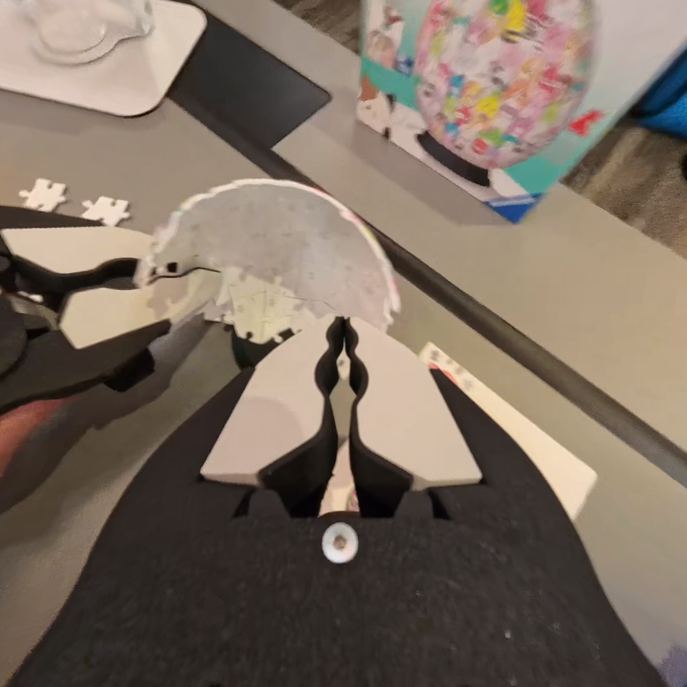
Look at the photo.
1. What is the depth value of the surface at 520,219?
263 millimetres.
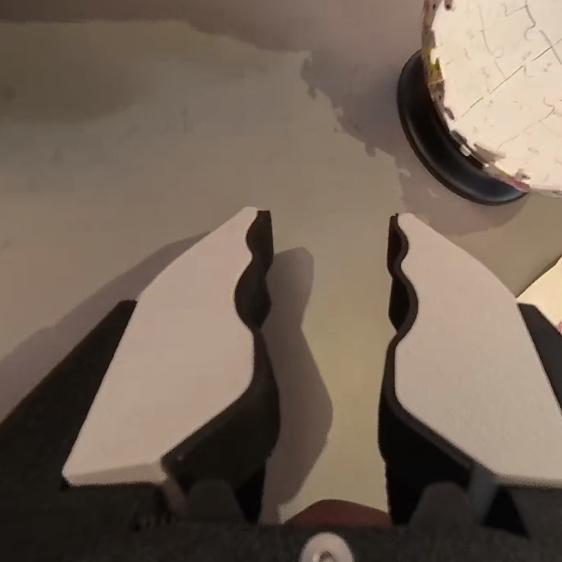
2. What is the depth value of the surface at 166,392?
77 millimetres.
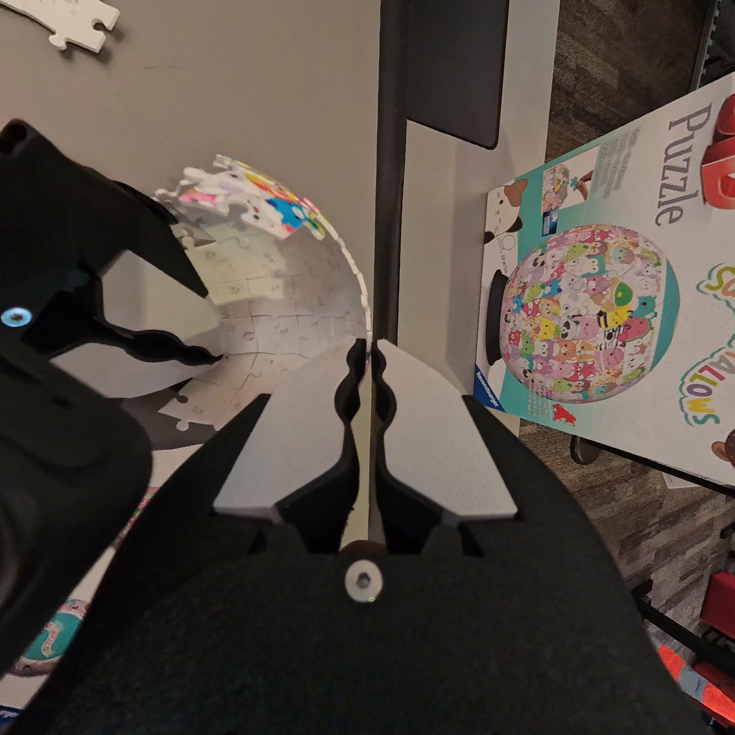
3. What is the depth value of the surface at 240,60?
181 millimetres.
